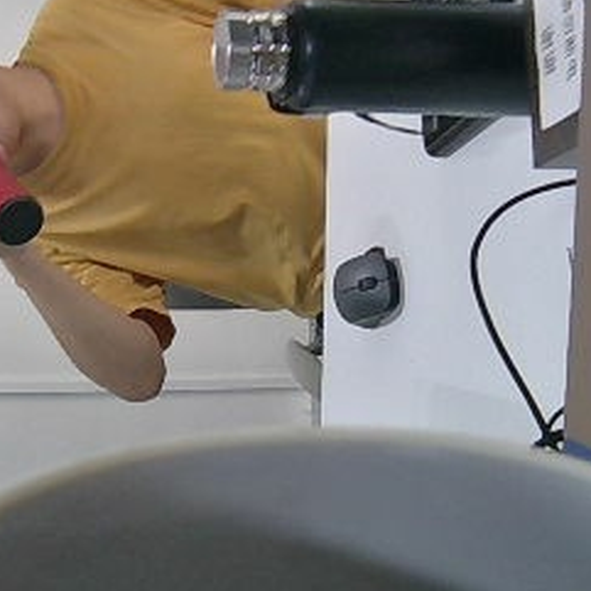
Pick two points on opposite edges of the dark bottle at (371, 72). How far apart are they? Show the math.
Real size ≈ 6.5 cm
Opposite edges: (370, 111), (373, 1)
Size in the image = √((373 - 370)² + (111 - 1)²) = 110 px
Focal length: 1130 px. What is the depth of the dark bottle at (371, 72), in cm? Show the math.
Depth = focal length · real size / size in the image = 1130 · 6.5 / 110 = 66.8 cm
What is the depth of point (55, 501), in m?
0.132
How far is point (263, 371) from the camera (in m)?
2.480
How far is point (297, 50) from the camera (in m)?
0.668
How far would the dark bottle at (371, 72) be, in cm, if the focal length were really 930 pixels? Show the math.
Depth = focal length · real size / size in the image = 930 · 6.5 / 110 = 55.0 cm
